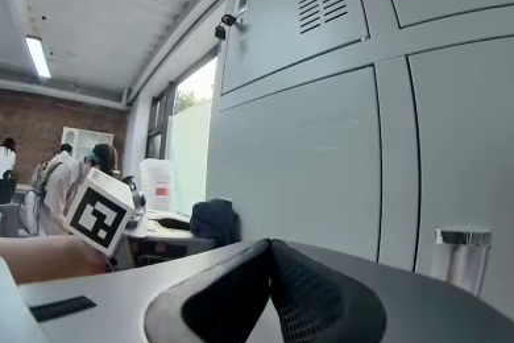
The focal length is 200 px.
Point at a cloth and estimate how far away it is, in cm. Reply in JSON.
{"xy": [214, 220], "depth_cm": 26.3}
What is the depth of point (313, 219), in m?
0.20
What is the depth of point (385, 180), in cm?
15.7
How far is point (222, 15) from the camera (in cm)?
155.9
